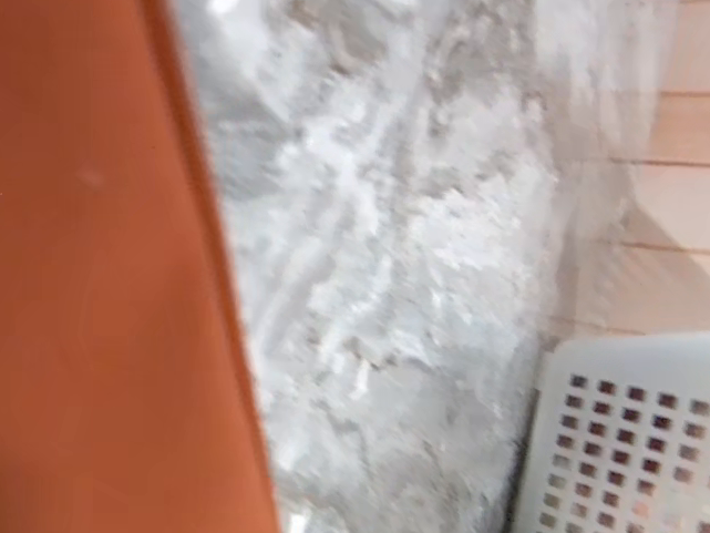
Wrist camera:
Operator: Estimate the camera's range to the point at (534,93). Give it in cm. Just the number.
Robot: 34.5
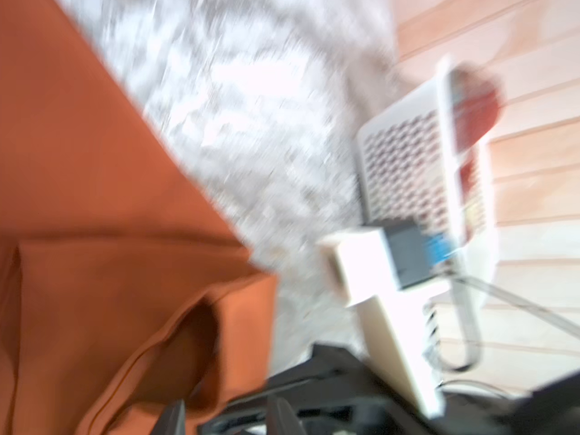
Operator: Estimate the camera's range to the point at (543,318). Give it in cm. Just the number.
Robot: 61.3
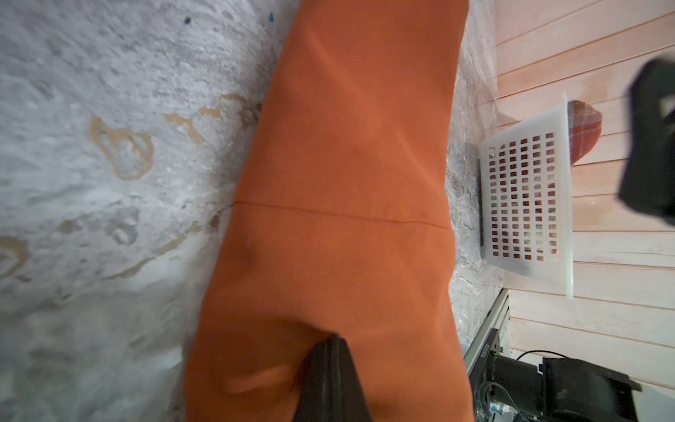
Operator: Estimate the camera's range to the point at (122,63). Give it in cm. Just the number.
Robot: 6.7
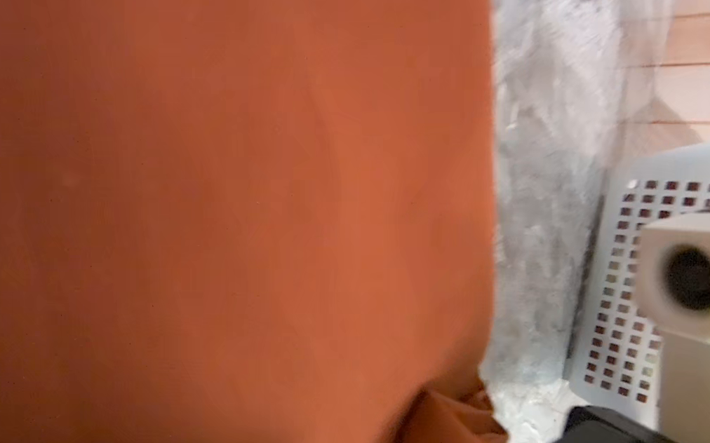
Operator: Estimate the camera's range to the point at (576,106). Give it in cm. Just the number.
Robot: 28.2
